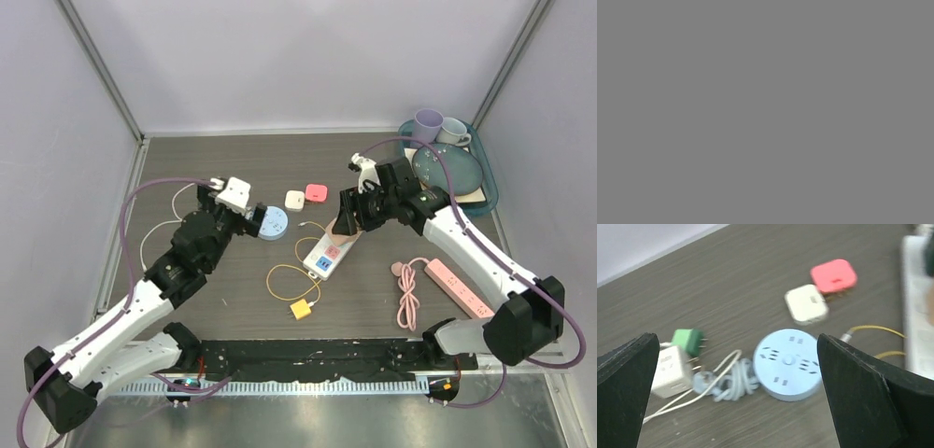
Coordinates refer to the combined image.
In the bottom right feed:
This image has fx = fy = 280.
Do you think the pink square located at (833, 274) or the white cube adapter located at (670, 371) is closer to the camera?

white cube adapter

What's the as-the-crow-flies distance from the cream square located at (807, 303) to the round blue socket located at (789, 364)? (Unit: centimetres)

11.3

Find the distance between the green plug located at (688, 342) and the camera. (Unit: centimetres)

44.8

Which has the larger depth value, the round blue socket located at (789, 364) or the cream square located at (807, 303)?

cream square

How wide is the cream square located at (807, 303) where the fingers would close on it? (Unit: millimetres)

60

